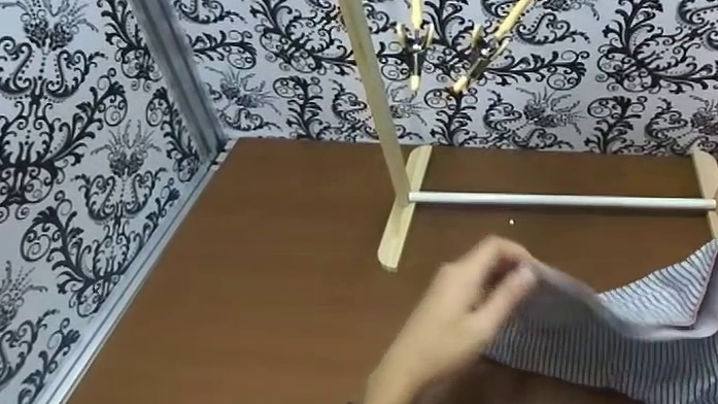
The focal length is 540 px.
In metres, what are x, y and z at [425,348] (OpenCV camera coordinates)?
(0.052, 0.111, 0.425)

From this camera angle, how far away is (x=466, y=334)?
0.42 meters

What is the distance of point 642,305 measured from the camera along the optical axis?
46.2 centimetres

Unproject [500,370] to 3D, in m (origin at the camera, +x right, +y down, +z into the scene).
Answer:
(0.151, 0.179, 0.581)

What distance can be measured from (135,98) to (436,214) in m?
0.44

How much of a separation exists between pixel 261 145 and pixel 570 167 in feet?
1.65

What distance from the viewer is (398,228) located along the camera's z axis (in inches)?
28.46

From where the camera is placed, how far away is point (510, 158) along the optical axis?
2.617ft

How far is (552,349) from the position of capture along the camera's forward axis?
1.823ft

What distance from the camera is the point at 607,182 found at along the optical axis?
728 mm

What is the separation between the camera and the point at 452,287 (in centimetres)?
43.9

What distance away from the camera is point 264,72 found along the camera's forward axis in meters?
0.84

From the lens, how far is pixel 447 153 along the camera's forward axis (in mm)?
831

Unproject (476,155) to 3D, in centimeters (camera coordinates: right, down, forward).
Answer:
(18.1, -7.1, 82.1)
